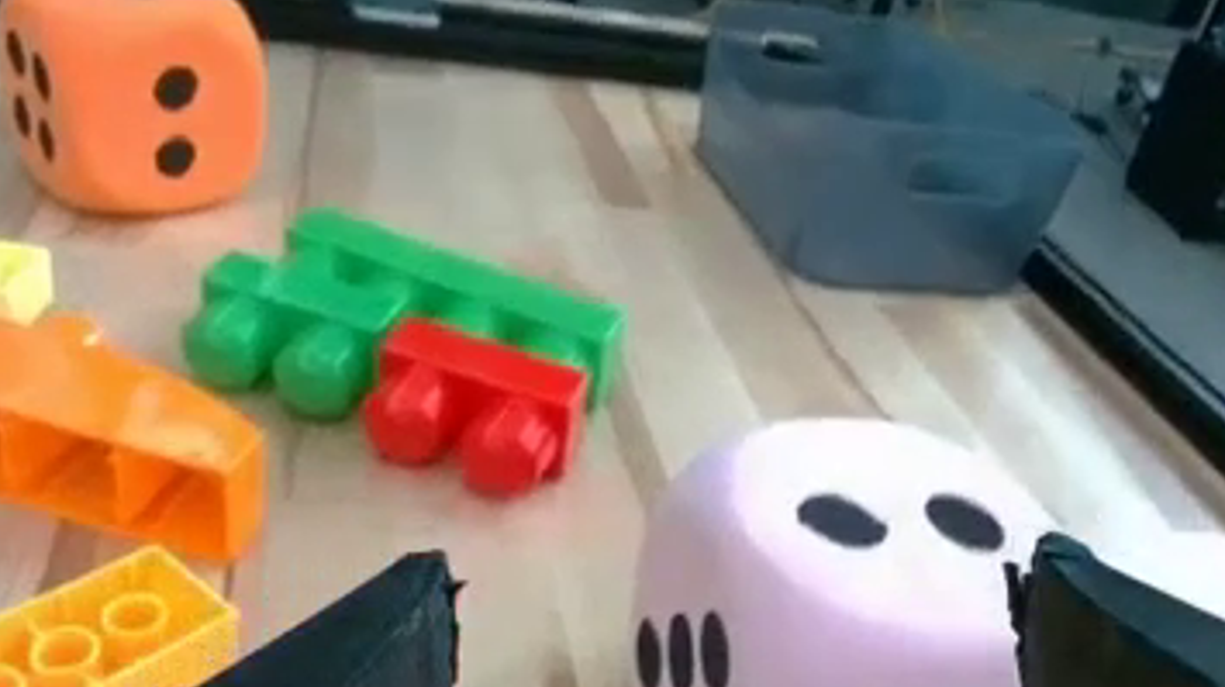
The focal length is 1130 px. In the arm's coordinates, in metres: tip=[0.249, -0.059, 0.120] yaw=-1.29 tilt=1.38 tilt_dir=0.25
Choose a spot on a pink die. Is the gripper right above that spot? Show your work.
Pink die: at (847, 654)
Going straight down, the gripper lands: below the image
Gap right in the image: about 0.036 m
Gap up in the image: about 0.067 m
Image right, in the arm's axes = (cos(yaw), sin(yaw)) = (cos(-1.29), sin(-1.29)) = (0.277, -0.961)
Image up, in the arm's axes = (-sin(yaw), cos(yaw)) = (0.961, 0.277)
Move = gap right * image right + gap up * image up = 0.036 * (0.277, -0.961) + 0.067 * (0.961, 0.277) = (0.074, -0.016) m
Target = tip + move = (0.249, -0.059) + (0.074, -0.016) = (0.323, -0.075) m
Distance to move = sqrt(0.074^2 + (-0.016)^2) = 0.076 m
Lined up (within 0.02 m)? 0.076 >= 0.02, so no
